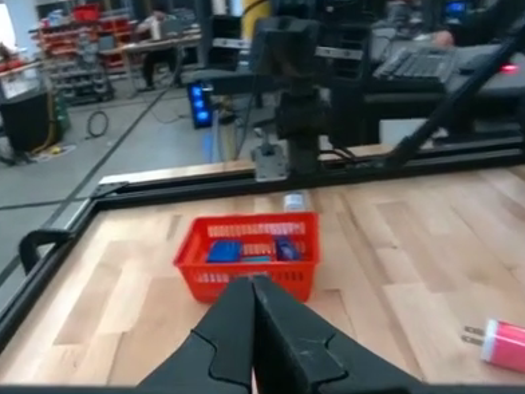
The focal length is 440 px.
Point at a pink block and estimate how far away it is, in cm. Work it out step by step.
Pixel: (508, 345)
Edge pixels: (504, 369), (516, 326)
Size in pixels = √((516 - 504)² + (369 - 326)²) = 45 px
Real size ≈ 3.5 cm
Depth = focal length · real size / size in pixels = 440 · 3.5 / 45 = 34.2 cm
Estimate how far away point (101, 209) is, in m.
0.748
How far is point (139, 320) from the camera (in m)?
0.468
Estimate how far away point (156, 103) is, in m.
5.124
